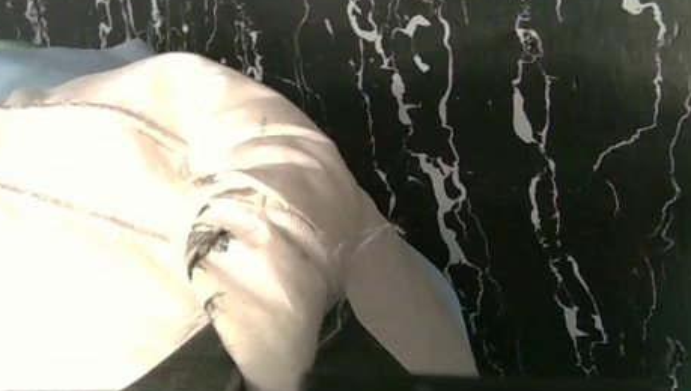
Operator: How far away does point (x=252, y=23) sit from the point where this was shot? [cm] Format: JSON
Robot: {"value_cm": 42.9}
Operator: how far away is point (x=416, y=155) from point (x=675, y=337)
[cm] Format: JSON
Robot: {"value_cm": 15.4}
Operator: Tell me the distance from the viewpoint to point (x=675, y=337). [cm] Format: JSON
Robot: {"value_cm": 28.6}
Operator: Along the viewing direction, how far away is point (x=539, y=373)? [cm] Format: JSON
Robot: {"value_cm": 33.2}
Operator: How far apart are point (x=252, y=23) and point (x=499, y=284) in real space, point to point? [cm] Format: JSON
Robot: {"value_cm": 23.1}
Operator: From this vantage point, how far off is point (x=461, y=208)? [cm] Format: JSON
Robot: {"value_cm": 34.7}
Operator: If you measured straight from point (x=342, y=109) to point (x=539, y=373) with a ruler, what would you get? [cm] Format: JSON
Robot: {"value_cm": 18.3}
